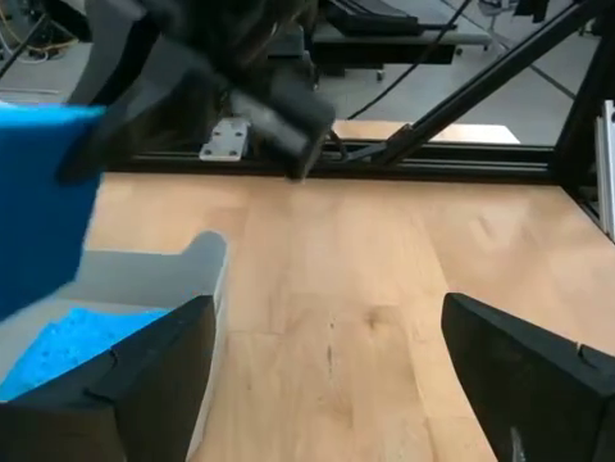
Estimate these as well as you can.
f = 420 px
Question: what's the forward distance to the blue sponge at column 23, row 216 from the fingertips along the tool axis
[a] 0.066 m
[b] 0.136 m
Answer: [a]

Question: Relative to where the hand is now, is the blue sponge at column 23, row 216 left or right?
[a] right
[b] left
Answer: [b]

